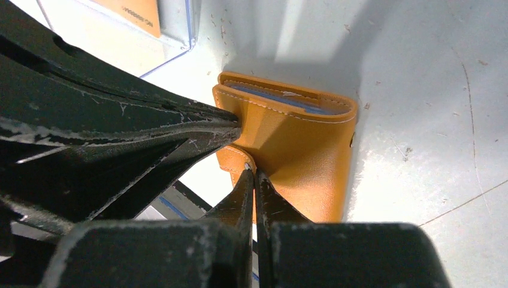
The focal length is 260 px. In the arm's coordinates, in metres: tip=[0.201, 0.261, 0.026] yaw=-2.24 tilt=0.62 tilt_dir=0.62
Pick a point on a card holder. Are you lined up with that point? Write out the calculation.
Card holder: pixel (297, 119)
Spot straight below the gripper: (271, 157)
Offset right in the picture ≈ 0.021 m
Offset up in the picture ≈ 0.047 m
Picture right, in the arm's axes = (cos(yaw), sin(yaw)) = (cos(-2.24), sin(-2.24)) = (-0.620, -0.784)
Picture up, in the arm's axes = (-sin(yaw), cos(yaw)) = (0.784, -0.620)
Move = offset right · picture right + offset up · picture up = 0.021 · (-0.620, -0.784) + 0.047 · (0.784, -0.620) = (0.024, -0.046) m
Target = tip + move = (0.201, 0.261) + (0.024, -0.046) = (0.225, 0.215) m
Distance to move = √(0.024² + (-0.046)²) = 0.052 m
Lined up (within 0.02 m)? 0.052 ≥ 0.02, so no
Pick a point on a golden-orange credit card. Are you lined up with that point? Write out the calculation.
Golden-orange credit card: pixel (136, 15)
Spot straight below the gripper: (271, 157)
Offset right in the picture ≈ -0.088 m
Offset up in the picture ≈ 0.071 m
Picture right, in the arm's axes = (cos(yaw), sin(yaw)) = (cos(-2.24), sin(-2.24)) = (-0.620, -0.784)
Picture up, in the arm's axes = (-sin(yaw), cos(yaw)) = (0.784, -0.620)
Move = offset right · picture right + offset up · picture up = -0.088 · (-0.620, -0.784) + 0.071 · (0.784, -0.620) = (0.110, 0.025) m
Target = tip + move = (0.201, 0.261) + (0.110, 0.025) = (0.311, 0.286) m
Distance to move = √(0.110² + 0.025²) = 0.113 m
Lined up (within 0.02 m)? 0.113 ≥ 0.02, so no
